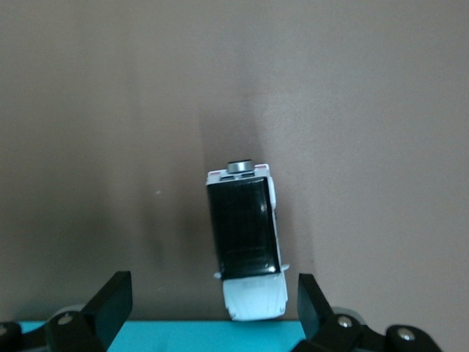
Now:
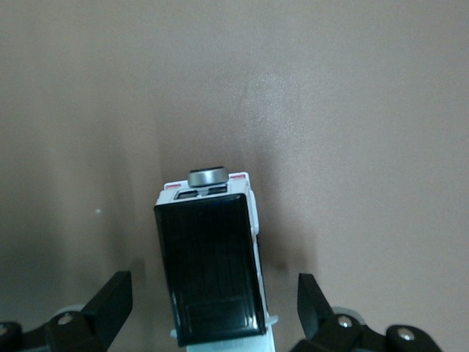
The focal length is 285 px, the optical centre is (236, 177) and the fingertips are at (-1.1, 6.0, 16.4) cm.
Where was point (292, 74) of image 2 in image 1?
[300, 92]
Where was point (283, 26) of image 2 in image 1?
[294, 56]
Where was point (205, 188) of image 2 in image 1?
[239, 174]
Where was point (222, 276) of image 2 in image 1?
[252, 231]
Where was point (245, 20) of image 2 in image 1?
[266, 53]
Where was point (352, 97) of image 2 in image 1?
[346, 108]
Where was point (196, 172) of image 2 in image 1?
[232, 163]
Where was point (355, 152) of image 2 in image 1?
[348, 150]
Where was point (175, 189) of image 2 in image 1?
[218, 175]
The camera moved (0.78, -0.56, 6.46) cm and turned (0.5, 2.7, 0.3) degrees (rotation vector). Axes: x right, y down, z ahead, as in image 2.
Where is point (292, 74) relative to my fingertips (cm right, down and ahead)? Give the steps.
In image 1: (300, 92)
Lens distortion: small
With the camera's turn undone = (300, 92) rotated by (-0.5, -2.7, -0.3) degrees = (285, 95)
Parallax in y = 95 - 74 = 21 px
Pixels from centre = 95 - 177 = -82 px
Depth = (focal length * move down - pixels from centre * move ahead) / parallax = (285 * (-0.56) - (-82) * 6.46) / 21 = (-159.6 - (-529.72)) / 21 = 370.12 / 21 = 17.6 cm
Right of the camera = (x - centre x) * depth / focal length = (292 - 236) * 17.6 / 285 = 3.5 cm
Down from the camera = (y - centre y) * depth / focal length = (74 - 177) * 17.6 / 285 = -6.4 cm
From the fingertips = (right, down, depth) - fingertips = (3.5, -6.4, 17.6) - (-1.1, 6.0, 16.4) = (4.6, -12.4, 1.2) cm
Between the fingers? no
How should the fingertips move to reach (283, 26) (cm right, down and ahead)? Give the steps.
In image 1: (294, 56)
Lens distortion: small
With the camera's turn undone = (294, 56) rotated by (-0.5, -2.7, -0.3) degrees = (279, 60)
Parallax in y = 60 - 26 = 34 px
Pixels from centre = 60 - 177 = -117 px
Depth = (focal length * move down - pixels from centre * move ahead) / parallax = (285 * (-0.56) - (-117) * 6.46) / 34 = (-159.6 - (-755.82)) / 34 = 596.22 / 34 = 17.5 cm
Right of the camera = (x - centre x) * depth / focal length = (283 - 236) * 17.5 / 285 = 2.9 cm
Down from the camera = (y - centre y) * depth / focal length = (26 - 177) * 17.5 / 285 = -9.3 cm
From the fingertips = (right, down, depth) - fingertips = (2.9, -9.3, 17.5) - (-1.1, 6.0, 16.4) = (4.0, -15.3, 1.1) cm
Between the fingers? no
